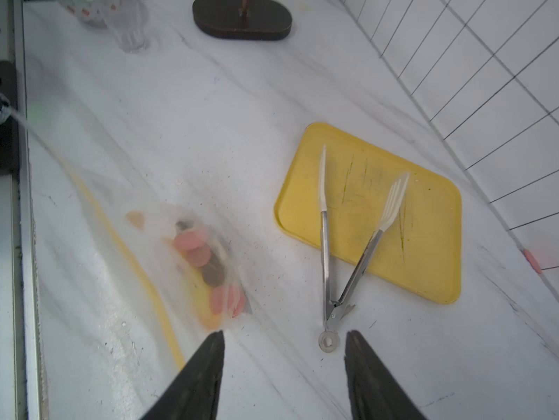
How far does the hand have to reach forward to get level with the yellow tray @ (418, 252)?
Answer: Approx. 25.1 cm
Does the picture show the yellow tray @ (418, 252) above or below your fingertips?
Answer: Above
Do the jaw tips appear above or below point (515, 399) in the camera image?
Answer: Above
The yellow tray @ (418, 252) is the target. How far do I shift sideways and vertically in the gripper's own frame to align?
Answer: Right 21.4 cm and down 13.9 cm
